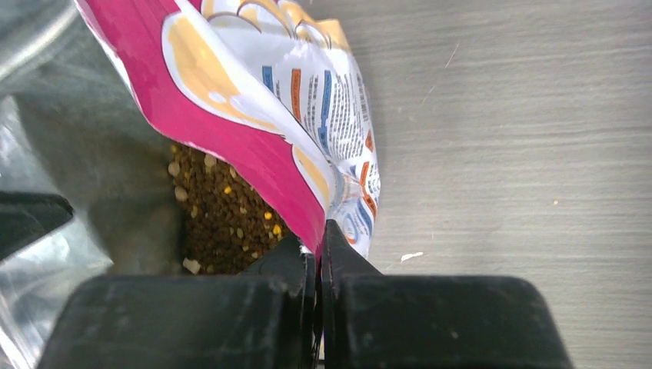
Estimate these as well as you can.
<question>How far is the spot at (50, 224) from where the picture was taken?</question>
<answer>0.150 metres</answer>
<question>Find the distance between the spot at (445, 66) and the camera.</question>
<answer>0.373 metres</answer>
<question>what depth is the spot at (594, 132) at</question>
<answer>0.362 metres</answer>
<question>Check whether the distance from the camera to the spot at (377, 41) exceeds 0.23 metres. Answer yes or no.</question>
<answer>yes</answer>
